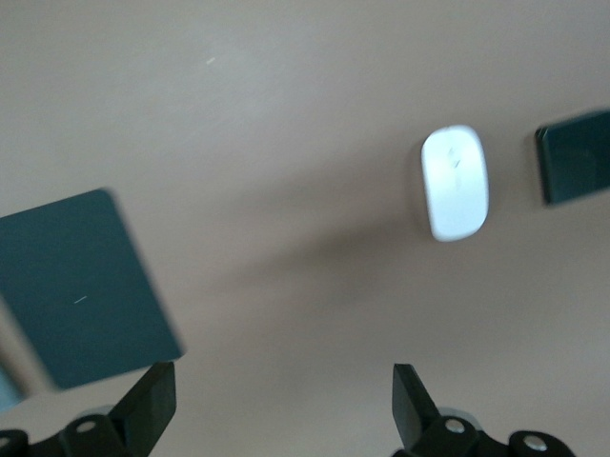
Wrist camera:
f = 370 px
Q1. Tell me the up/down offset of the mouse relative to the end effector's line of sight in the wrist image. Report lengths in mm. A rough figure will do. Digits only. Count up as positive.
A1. 109

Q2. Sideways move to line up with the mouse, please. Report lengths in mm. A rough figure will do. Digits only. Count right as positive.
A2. 154

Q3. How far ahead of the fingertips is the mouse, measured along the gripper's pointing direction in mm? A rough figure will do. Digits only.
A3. 210

